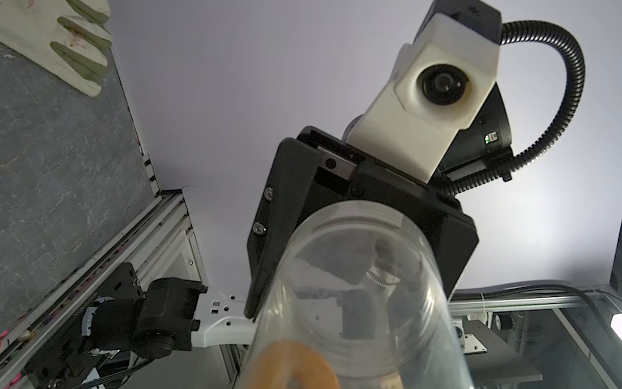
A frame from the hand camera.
Operator: Kindly provide the distance between pixel 118,176 and pixel 501,218.
[A] 703 mm [B] 501 mm [C] 1383 mm [D] 986 mm
Robot: A
Operator: Give me the depth of pixel 118,176.
[A] 585 mm [B] 1138 mm
Robot: A
Operator: From this vantage point, how far off is pixel 100,69?
[A] 289 mm [B] 154 mm [C] 544 mm [D] 82 mm
Robot: C
Operator: How far would I have to move to get from pixel 194,336 to pixel 100,69 in a straight line?
[A] 521 mm [B] 369 mm
Robot: B
Operator: What is the true 3D distance from pixel 560,12 to pixel 255,355?
[A] 476 mm [B] 1128 mm [C] 1736 mm [D] 733 mm
Robot: D
Operator: Distance of pixel 194,336 from the lens?
[A] 226 mm [B] 450 mm
Robot: B
Operator: What is the depth value of pixel 560,12?
[A] 269 mm [B] 587 mm [C] 1279 mm
Robot: B
